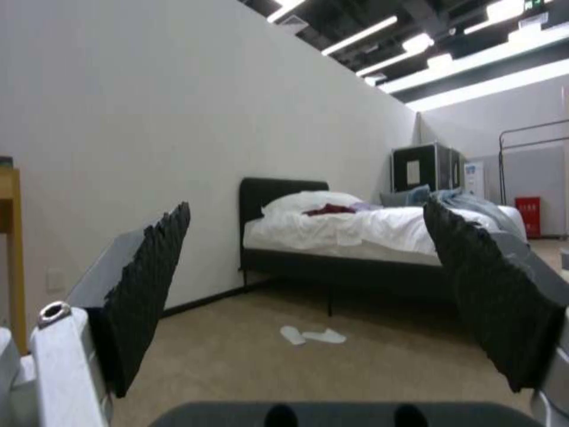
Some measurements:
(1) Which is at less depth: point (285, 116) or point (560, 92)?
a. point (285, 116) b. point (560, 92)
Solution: a
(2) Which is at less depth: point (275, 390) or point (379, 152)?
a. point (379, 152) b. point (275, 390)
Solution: b
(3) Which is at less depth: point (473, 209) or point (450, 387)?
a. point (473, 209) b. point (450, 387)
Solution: b
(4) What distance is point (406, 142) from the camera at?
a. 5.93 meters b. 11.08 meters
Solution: a
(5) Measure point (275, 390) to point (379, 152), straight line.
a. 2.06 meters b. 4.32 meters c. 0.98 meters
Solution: b
